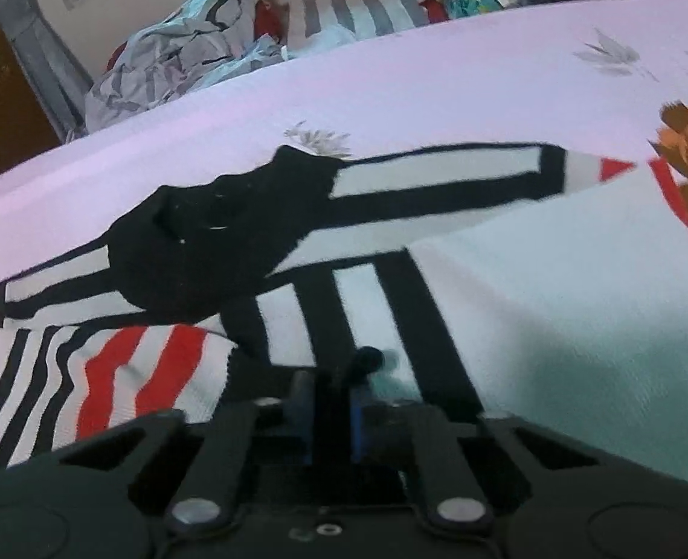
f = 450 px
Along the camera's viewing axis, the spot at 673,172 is 19.0 centimeters out.
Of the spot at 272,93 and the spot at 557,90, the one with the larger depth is the spot at 272,93.
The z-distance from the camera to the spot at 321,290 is 19.9 centimeters.
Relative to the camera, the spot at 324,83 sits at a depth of 32.7 centimeters.
